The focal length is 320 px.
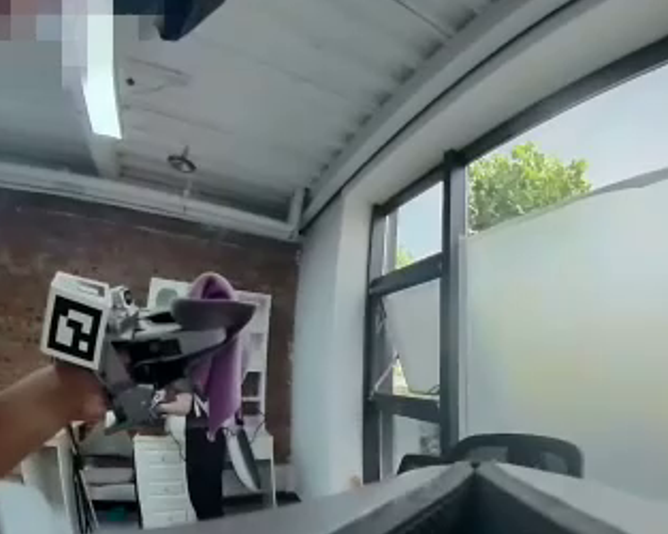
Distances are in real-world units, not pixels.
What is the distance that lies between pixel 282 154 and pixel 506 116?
1839 mm

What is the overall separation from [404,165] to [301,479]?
277.1 centimetres

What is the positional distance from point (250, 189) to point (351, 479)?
9.073 feet

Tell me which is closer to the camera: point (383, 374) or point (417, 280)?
point (417, 280)

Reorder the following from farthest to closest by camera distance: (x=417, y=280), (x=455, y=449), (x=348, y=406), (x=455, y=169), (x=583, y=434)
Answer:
(x=348, y=406), (x=417, y=280), (x=455, y=169), (x=583, y=434), (x=455, y=449)

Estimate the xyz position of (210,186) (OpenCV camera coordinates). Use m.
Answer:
(-1.259, -0.792, 3.440)

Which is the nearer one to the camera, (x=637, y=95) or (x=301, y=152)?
(x=637, y=95)

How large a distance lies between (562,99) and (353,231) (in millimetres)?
1775

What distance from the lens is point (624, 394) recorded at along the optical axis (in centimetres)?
73.2

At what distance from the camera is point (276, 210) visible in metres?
3.636

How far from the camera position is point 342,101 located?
2111mm

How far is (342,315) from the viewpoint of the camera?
245.9 cm

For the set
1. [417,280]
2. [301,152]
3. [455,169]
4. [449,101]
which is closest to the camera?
[449,101]

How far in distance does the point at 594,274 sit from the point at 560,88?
949mm

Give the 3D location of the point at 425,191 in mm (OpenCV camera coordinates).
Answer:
(629, -560, 2269)

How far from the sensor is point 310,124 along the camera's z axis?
239.3 cm

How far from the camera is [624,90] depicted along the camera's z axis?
3.078 ft

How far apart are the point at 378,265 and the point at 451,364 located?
1.230 metres

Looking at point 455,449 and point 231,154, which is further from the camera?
point 231,154

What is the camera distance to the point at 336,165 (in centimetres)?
267.1

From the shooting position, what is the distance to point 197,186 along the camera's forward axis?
11.292ft

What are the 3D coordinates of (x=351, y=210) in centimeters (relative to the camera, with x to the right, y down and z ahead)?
(12.6, -45.4, 268.0)

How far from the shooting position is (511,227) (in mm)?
1413
